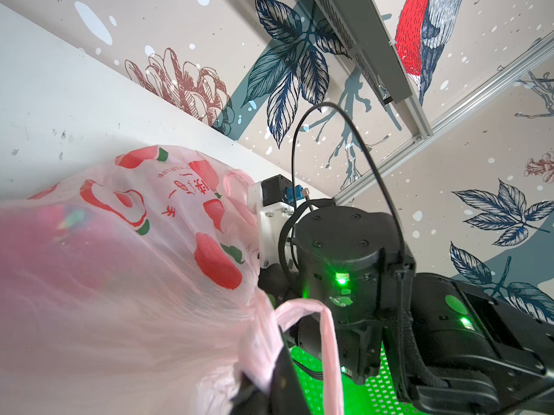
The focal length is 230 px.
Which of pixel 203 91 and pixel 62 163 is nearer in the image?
pixel 62 163

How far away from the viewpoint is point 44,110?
296 millimetres

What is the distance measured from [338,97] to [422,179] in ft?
1.434

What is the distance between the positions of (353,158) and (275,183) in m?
0.733

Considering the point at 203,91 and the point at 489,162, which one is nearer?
the point at 203,91

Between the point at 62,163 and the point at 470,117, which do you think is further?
the point at 470,117

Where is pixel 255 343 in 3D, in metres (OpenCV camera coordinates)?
(-0.008, 0.043, 0.080)

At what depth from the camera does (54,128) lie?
295 millimetres

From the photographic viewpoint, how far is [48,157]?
27.1 centimetres

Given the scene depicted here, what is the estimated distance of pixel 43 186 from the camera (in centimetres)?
24.9

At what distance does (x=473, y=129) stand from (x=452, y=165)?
0.125 meters

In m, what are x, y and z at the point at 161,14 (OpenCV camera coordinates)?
(-0.218, -0.339, 0.420)

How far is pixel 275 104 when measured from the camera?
640 mm

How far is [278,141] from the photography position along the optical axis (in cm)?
73.5

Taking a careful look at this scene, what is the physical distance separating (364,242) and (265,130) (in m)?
0.598

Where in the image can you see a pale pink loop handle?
(328,341)

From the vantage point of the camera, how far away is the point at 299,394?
2.47 inches

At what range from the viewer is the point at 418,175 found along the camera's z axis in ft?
2.873
